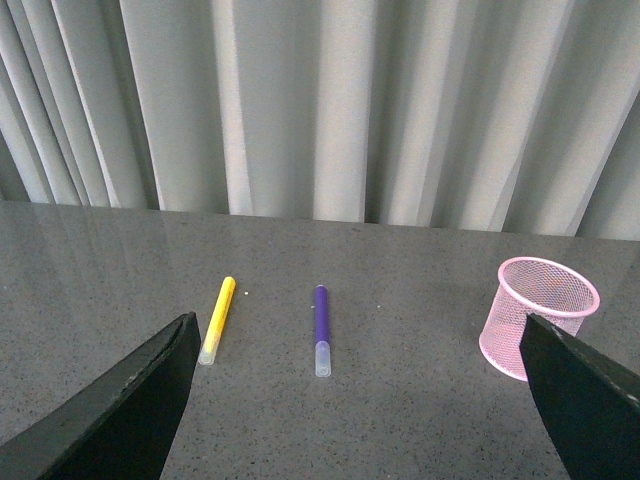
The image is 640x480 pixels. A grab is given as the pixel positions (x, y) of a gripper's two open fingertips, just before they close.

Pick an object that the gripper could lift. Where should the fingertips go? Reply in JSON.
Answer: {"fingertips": [[206, 314], [236, 315]]}

